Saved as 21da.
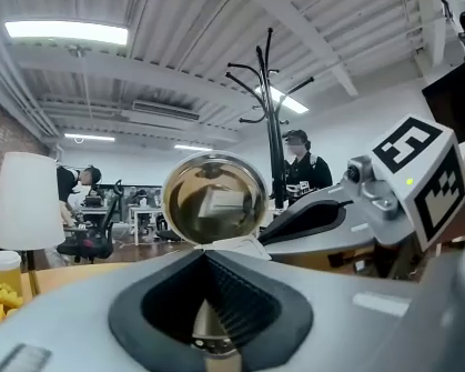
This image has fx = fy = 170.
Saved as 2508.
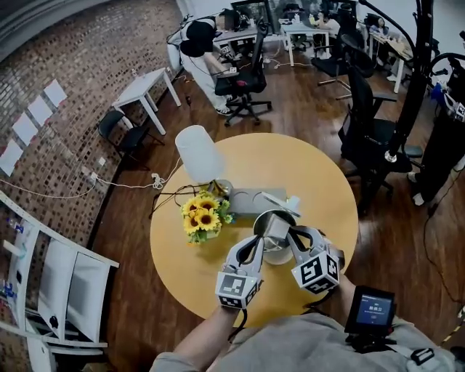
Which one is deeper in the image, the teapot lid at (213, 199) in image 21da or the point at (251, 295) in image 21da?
The teapot lid at (213, 199) in image 21da is farther.

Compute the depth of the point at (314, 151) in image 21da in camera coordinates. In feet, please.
Depth: 11 ft.

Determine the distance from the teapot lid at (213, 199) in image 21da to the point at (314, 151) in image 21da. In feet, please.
I get 12 ft.

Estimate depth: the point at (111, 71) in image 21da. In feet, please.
I'd say 5 ft.

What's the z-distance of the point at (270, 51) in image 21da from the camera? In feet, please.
Close to 6 ft.

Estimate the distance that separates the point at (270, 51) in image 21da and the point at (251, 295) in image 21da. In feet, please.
Around 9 ft.

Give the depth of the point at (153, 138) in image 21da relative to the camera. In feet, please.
I'd say 14 ft.

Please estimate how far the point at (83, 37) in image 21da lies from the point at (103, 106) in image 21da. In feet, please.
Looks like 7 ft.

